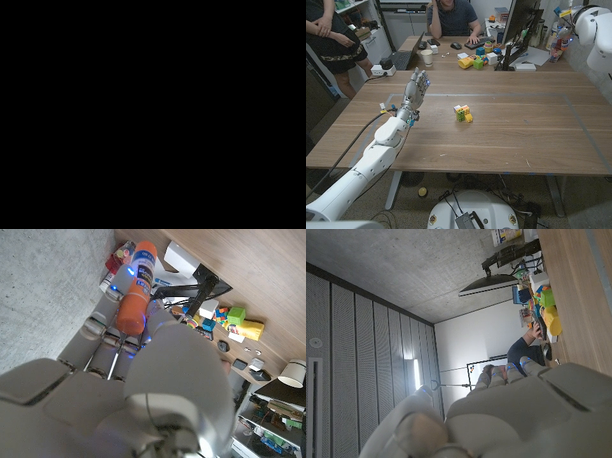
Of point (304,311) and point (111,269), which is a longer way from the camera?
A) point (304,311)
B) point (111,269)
B
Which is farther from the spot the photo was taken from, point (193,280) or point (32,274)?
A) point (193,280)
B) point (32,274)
A
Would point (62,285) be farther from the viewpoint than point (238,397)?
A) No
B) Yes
A
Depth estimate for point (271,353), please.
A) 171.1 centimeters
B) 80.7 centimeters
B
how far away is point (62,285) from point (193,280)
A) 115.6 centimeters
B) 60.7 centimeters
B
